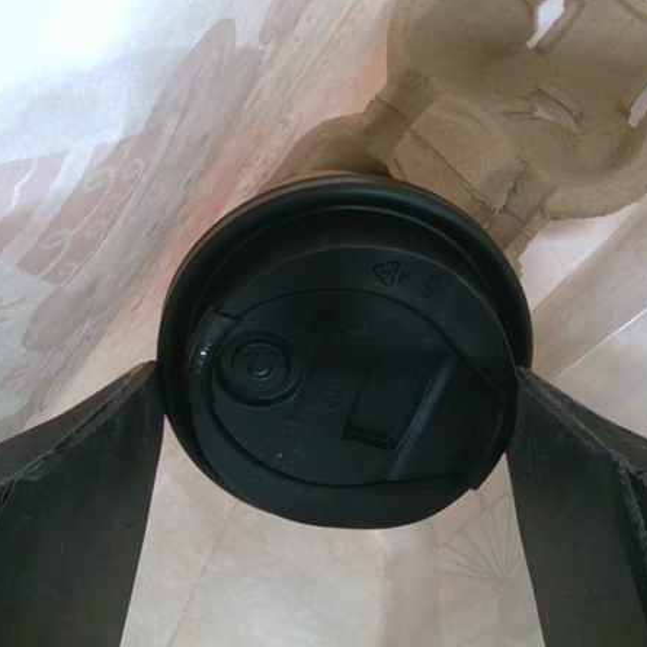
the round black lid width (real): 7.5 cm
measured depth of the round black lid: 12.5 cm
